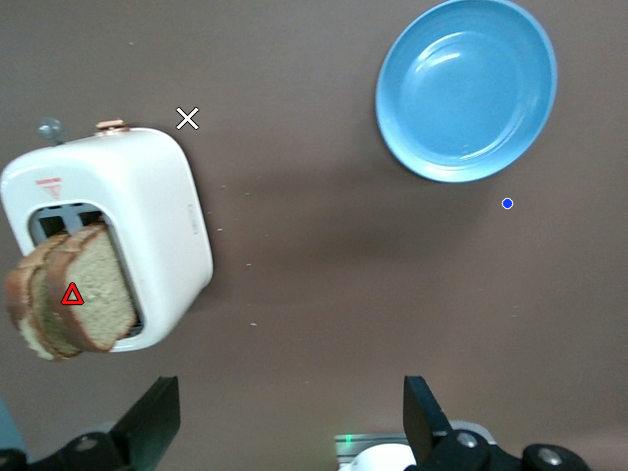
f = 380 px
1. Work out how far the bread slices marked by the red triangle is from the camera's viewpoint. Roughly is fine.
319 millimetres
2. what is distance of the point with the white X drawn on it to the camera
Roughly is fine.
477 millimetres
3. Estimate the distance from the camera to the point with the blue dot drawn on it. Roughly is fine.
497 millimetres
